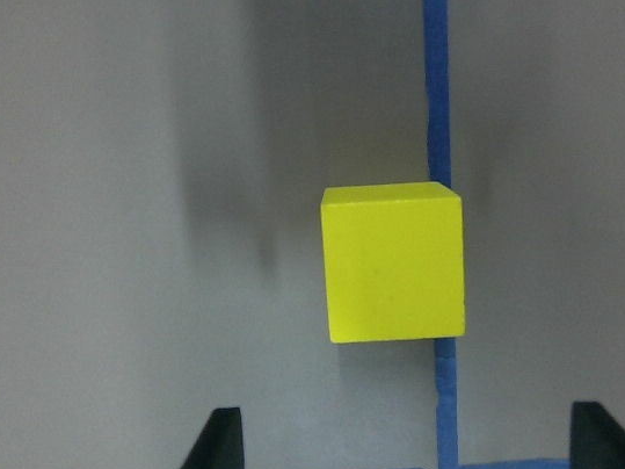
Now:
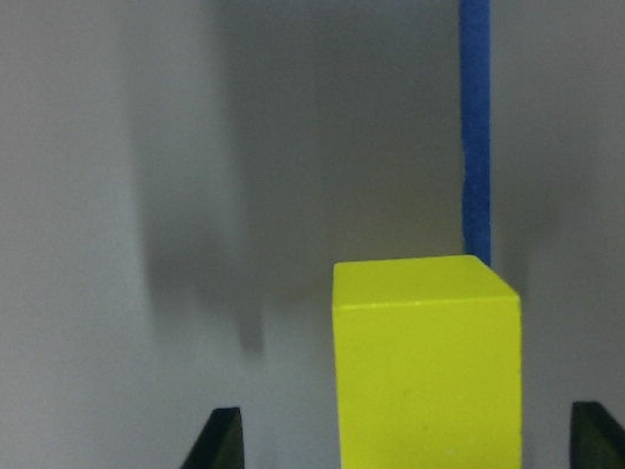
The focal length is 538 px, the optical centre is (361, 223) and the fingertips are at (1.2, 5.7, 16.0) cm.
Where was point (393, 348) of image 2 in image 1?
[366, 236]
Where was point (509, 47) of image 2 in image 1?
[462, 11]
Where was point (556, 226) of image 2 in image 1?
[502, 157]
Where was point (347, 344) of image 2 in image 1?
[331, 233]
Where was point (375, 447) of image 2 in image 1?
[354, 313]
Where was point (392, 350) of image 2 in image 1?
[365, 237]
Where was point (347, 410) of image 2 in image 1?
[333, 284]
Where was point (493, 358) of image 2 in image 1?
[441, 244]
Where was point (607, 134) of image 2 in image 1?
[542, 81]
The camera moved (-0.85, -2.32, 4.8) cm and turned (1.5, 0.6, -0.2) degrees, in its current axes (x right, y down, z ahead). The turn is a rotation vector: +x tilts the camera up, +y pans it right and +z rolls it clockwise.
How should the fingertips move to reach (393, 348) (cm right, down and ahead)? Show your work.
In image 1: (366, 236)
Lens distortion: small
With the camera's turn undone = (366, 236) rotated by (-1.5, -0.6, 0.2) degrees = (360, 250)
Shift in y = 250 - 348 = -98 px
Pixels from centre = 250 - 223 = 27 px
Depth = (focal length * move down - pixels from centre * move ahead) / shift = (538 * (-2.32) - 27 * 4.8) / (-98) = (-1248.16 - 129.6) / (-98) = -1377.76 / (-98) = 14.1 cm
Right of the camera = (x - centre x) * depth / focal length = (393 - 361) * 14.1 / 538 = 0.8 cm
Down from the camera = (y - centre y) * depth / focal length = (348 - 223) * 14.1 / 538 = 3.3 cm
From the fingertips = (right, down, depth) - fingertips = (0.8, 3.3, 14.1) - (1.2, 5.7, 16.0) = (-0.4, -2.4, -1.9) cm
Between the fingers? no
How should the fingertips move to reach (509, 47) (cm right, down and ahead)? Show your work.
In image 1: (462, 11)
Lens distortion: small
With the camera's turn undone = (462, 11) rotated by (-1.5, -0.6, 0.2) degrees = (456, 28)
Shift in x = 456 - 509 = -53 px
Pixels from centre = 456 - 361 = 95 px
Depth = (focal length * move right - pixels from centre * move ahead) / shift = (538 * (-0.85) - 95 * 4.8) / (-53) = (-457.3 - 456) / (-53) = -913.3 / (-53) = 17.2 cm
Right of the camera = (x - centre x) * depth / focal length = (509 - 361) * 17.2 / 538 = 4.7 cm
Down from the camera = (y - centre y) * depth / focal length = (47 - 223) * 17.2 / 538 = -5.6 cm
From the fingertips = (right, down, depth) - fingertips = (4.7, -5.6, 17.2) - (1.2, 5.7, 16.0) = (3.5, -11.3, 1.2) cm
Between the fingers? no
